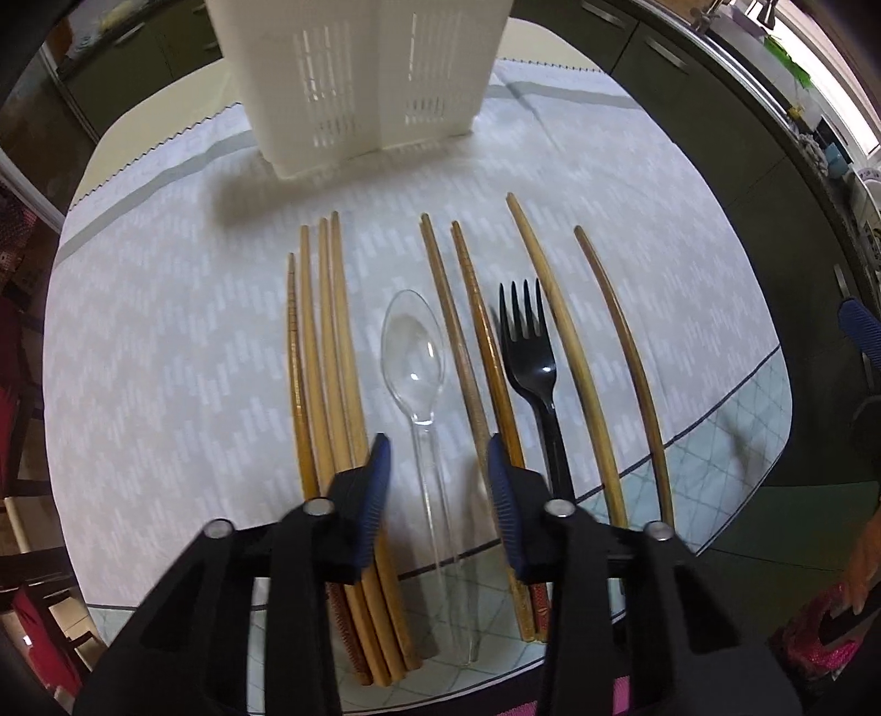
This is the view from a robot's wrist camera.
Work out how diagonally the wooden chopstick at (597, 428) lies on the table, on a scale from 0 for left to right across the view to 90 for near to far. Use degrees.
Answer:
73
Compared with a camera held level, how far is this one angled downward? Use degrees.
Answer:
76
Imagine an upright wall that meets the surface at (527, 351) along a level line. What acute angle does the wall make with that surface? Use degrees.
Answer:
89
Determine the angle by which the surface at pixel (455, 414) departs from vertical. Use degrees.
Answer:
90
